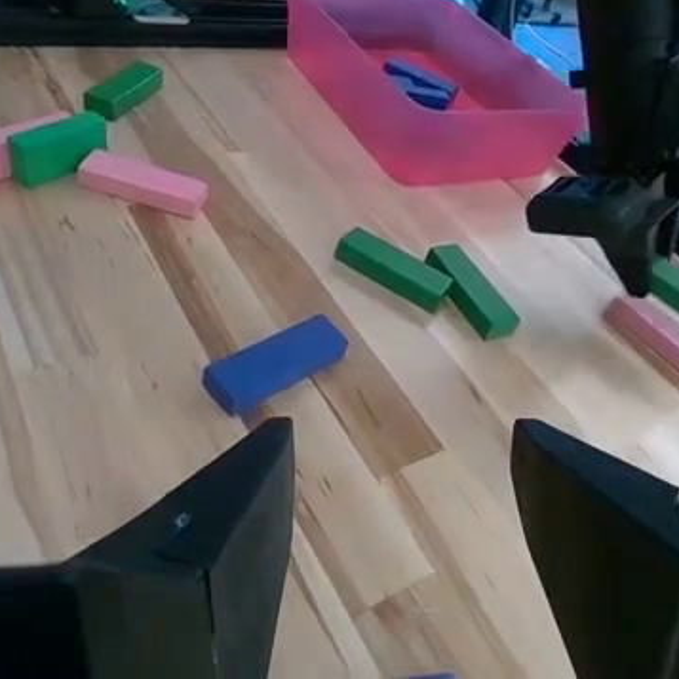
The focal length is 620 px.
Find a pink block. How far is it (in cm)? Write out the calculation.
Location: (113, 174)
Endpoints: (80, 164), (204, 201)
Span in the image = √((204 − 80)² + (201 − 164)²) = 129 px
Physical span ≈ 7.8 cm
Depth = focal length × physical span ÷ span in the image = 620 × 7.8 ÷ 129 = 37.5 cm
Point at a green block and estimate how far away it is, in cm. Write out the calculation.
Location: (368, 252)
Endpoints: (341, 239), (443, 297)
Span in the image = √((443 − 341)² + (297 − 239)²) = 117 px
Physical span ≈ 7.4 cm
Depth = focal length × physical span ÷ span in the image = 620 × 7.4 ÷ 117 = 39.2 cm
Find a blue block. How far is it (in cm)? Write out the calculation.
Location: (303, 349)
Endpoints: (211, 396), (342, 335)
Span in the image = √((342 − 211)² + (396 − 335)²) = 145 px
Physical span ≈ 7.6 cm
Depth = focal length × physical span ÷ span in the image = 620 × 7.6 ÷ 145 = 32.5 cm
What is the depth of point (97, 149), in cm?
39.9
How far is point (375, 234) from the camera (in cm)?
43.0
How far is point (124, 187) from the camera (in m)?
0.382
